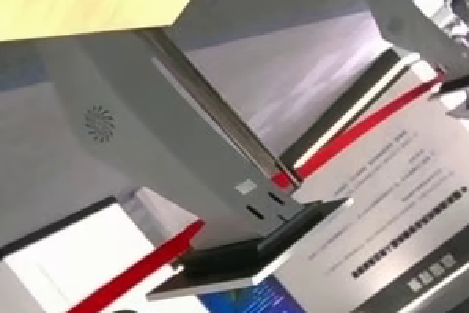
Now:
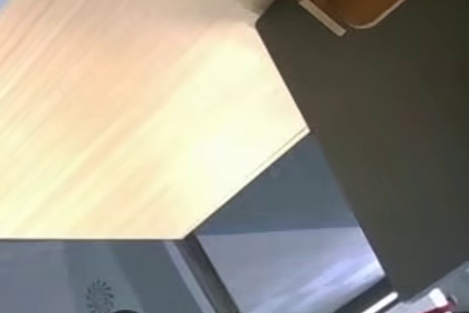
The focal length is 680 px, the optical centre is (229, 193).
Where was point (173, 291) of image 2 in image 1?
[169, 105]
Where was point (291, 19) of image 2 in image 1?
out of view
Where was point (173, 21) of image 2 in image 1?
out of view
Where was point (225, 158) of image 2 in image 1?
out of view
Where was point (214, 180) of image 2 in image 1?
out of view
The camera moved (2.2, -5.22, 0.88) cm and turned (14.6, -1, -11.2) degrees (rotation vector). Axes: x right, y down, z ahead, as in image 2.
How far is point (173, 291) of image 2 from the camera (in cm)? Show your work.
Match in image 1: (169, 105)
Lens distortion: small
With the camera's turn undone = (169, 105) rotated by (-14.6, 1, 11.2) degrees = (182, 269)
Disparity in y = 269 - 291 = -22 px
Pixels from centre = 269 - 193 = 76 px
Depth = (focal length · move down - pixels from centre · move ahead) / disparity = (680 · (-5.22) - 76 · 0.88) / (-22) = (-3549.6 - 66.88) / (-22) = -3616.48 / (-22) = 164.4 cm
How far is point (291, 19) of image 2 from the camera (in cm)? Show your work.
Match in image 1: out of view, so can't triangulate
Estimated depth ≈ 46.9 cm
